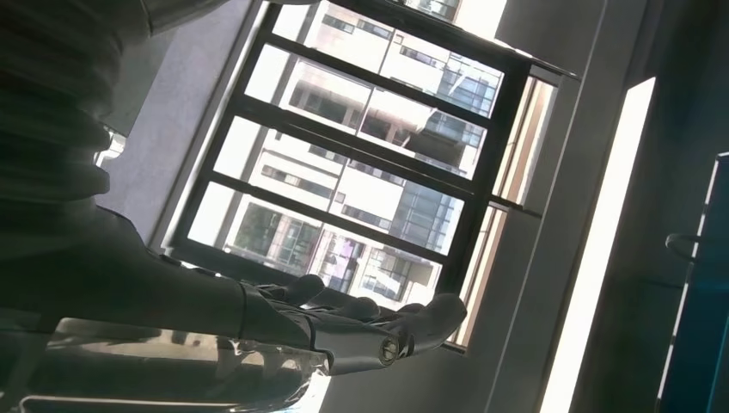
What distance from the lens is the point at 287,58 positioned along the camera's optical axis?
3129 millimetres

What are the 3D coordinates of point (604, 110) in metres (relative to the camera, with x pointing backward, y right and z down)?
(-2.846, 1.872, -0.781)

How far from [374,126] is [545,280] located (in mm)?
1787

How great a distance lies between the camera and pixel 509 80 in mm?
3115

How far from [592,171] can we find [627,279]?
921mm

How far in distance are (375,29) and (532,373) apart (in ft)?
9.781

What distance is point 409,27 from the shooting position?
315.8 cm

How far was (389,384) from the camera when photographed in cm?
280.3

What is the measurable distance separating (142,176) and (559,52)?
127.62 inches

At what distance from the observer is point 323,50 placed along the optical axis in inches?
123.55

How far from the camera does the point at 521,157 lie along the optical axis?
120.03 inches

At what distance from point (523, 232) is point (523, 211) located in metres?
0.171

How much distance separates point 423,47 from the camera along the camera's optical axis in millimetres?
3157

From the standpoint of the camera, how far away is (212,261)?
291.5 cm

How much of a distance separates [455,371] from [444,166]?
1.616 meters

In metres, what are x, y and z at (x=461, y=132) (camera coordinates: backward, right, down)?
(-3.107, 0.821, -0.658)

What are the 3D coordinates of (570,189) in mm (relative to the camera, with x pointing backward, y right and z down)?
(-2789, 1568, -163)

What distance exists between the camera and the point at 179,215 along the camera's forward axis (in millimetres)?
2897
